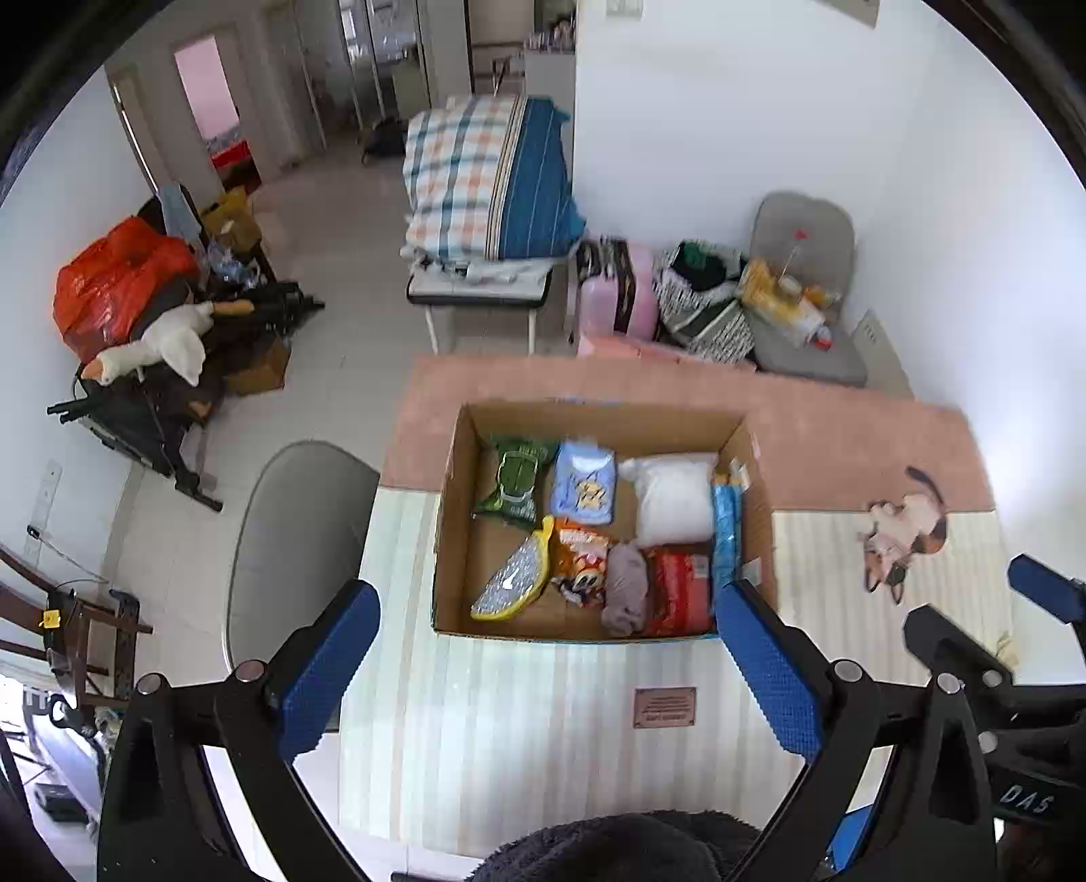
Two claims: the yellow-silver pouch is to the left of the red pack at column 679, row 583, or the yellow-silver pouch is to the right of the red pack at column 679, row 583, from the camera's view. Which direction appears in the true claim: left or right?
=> Left
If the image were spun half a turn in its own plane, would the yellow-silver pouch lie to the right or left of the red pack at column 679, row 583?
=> Right
